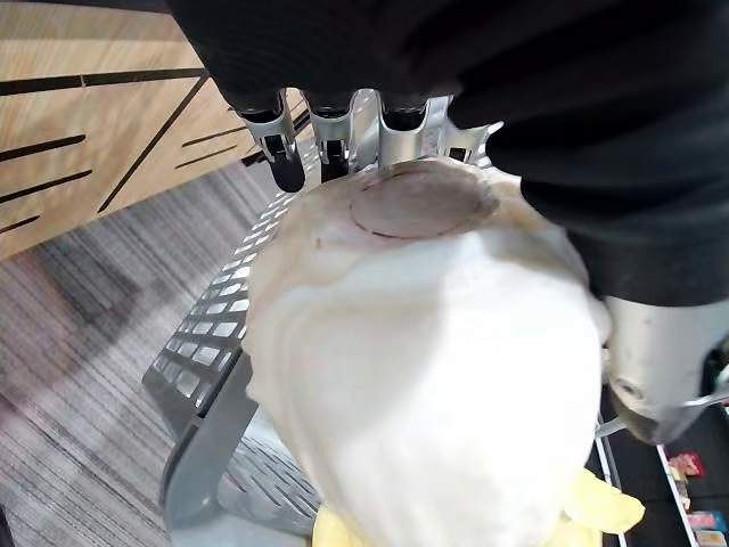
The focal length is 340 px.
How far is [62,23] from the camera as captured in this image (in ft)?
0.865

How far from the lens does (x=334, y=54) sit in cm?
6.5

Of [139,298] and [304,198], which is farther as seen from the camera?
[139,298]

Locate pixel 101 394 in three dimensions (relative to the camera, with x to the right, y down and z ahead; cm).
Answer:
(-56.1, 23.0, 71.6)

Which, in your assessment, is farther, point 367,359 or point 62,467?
point 62,467

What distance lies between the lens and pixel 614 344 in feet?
0.247

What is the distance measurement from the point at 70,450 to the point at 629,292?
92.1cm

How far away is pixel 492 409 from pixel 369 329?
0.028 metres

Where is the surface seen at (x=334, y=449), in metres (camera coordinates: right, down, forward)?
(-0.008, 0.034, 0.072)

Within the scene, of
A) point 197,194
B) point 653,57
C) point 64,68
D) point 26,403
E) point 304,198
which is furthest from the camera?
point 197,194

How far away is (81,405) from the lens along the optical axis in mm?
685

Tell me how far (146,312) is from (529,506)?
36.65 inches

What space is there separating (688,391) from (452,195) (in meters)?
0.073

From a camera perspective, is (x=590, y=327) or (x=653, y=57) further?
(x=590, y=327)

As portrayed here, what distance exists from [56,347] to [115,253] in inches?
8.63

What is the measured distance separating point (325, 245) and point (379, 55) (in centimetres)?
4.6

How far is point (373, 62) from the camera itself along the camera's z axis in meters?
0.065

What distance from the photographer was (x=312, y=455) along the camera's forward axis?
0.078m

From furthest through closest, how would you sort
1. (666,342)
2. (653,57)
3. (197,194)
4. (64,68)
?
(197,194) > (64,68) > (666,342) > (653,57)

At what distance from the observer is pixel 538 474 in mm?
67

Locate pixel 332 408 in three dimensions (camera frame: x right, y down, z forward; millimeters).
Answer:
(-9, 26, 72)

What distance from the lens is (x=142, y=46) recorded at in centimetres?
35.2

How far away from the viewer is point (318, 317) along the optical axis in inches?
3.33
